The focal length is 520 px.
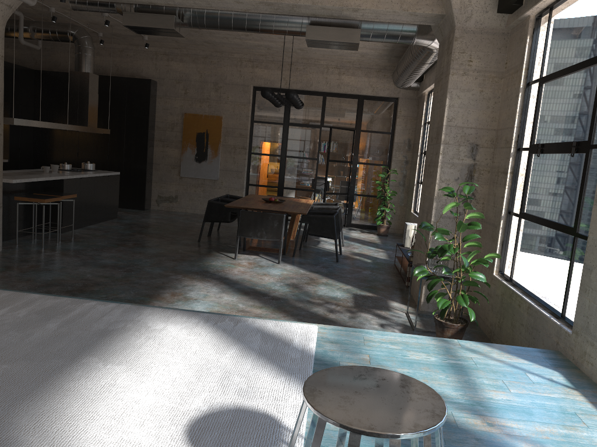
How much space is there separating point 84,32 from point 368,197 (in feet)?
22.7

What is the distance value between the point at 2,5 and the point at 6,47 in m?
7.00

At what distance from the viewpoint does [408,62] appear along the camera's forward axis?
8420mm

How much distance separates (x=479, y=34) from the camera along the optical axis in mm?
5499

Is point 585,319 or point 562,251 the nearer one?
point 585,319

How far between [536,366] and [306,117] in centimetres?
965

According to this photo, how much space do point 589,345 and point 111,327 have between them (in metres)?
3.01

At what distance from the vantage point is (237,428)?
2.25m

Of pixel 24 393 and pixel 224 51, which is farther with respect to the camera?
pixel 224 51

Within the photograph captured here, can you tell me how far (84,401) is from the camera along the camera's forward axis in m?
2.34

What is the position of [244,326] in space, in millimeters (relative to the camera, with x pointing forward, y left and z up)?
(3533, 369, -703)

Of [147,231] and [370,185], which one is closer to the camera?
[147,231]

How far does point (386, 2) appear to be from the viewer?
573 cm

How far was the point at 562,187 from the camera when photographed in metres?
4.00

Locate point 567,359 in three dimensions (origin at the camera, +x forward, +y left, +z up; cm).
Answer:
(347, -181, -91)

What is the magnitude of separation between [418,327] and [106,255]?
174 inches

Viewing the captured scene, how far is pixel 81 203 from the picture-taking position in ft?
29.8

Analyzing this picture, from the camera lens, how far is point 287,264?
7.72m

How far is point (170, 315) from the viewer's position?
3.62 meters

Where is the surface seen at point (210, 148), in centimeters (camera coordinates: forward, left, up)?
(1220, 208, 178)

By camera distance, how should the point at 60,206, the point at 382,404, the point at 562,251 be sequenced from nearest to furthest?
the point at 382,404 < the point at 562,251 < the point at 60,206

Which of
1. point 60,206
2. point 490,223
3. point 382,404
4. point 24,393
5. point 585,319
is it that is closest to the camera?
point 382,404

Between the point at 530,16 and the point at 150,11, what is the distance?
15.0 ft
